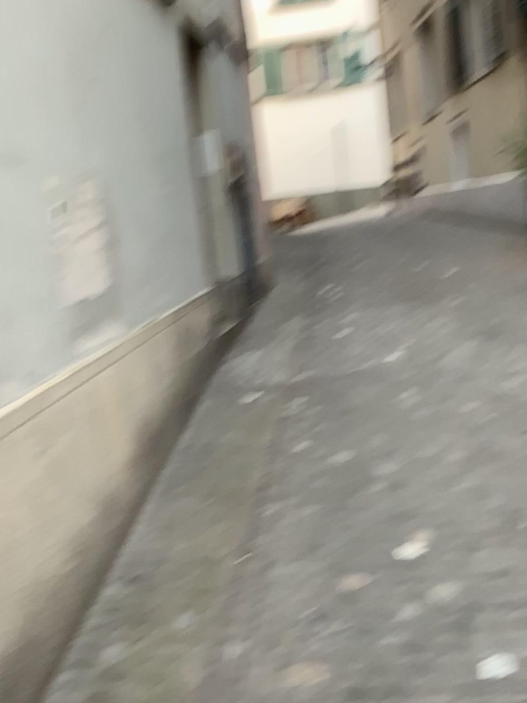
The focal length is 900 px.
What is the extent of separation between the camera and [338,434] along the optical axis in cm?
442

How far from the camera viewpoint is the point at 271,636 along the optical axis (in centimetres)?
267

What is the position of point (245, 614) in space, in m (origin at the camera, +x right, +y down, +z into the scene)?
(-0.06, 0.82, 2.81)

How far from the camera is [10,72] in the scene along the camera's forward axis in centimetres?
261

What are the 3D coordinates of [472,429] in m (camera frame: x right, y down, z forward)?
(0.99, 0.37, 4.27)

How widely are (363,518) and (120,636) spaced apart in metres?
1.10

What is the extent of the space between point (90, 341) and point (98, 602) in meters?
0.91

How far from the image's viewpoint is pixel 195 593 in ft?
9.73

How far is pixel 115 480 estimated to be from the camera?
3.32 metres

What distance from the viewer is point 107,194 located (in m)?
3.59

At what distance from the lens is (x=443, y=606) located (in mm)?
2728

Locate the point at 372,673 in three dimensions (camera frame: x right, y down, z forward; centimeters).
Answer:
(29, 87, 243)

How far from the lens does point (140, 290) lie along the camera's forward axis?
4.04 meters

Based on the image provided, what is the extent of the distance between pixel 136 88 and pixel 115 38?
381 mm

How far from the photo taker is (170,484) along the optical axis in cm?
391
